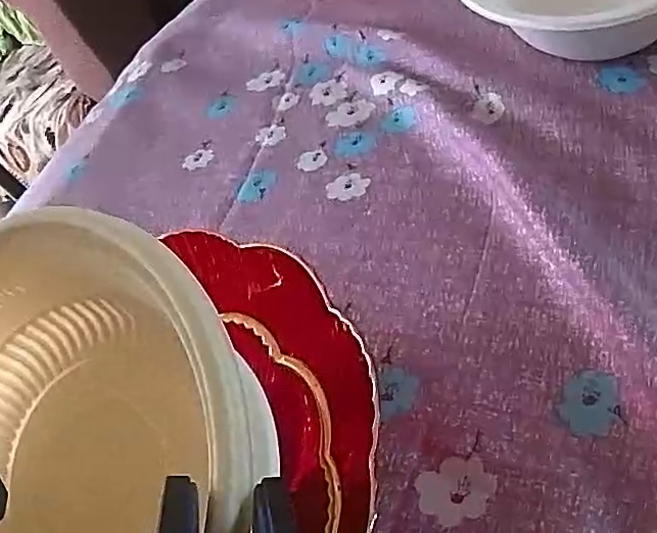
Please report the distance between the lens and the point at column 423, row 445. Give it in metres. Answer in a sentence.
Measured from the camera, the point at column 423, row 445 is 0.192m away.
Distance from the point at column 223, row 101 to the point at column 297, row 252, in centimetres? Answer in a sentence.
In the real scene, the point at column 297, row 252 and the point at column 223, row 101 are separated by 16.0cm, point to point.
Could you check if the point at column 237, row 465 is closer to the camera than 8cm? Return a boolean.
False
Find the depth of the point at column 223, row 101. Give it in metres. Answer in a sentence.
The point at column 223, row 101 appears at a camera distance of 0.386m.
